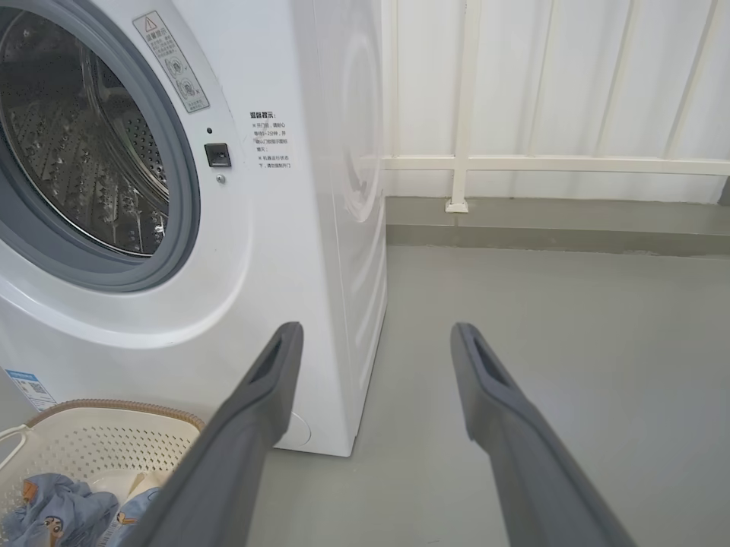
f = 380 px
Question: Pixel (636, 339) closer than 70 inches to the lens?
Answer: Yes.

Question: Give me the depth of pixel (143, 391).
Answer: Approximately 21.2 inches.

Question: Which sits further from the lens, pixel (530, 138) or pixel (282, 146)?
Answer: Pixel (530, 138).

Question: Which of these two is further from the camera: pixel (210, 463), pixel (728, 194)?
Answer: Pixel (728, 194).

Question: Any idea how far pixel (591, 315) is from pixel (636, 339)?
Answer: Approximately 3.9 inches.

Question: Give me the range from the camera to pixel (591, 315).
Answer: Approximately 32.6 inches.

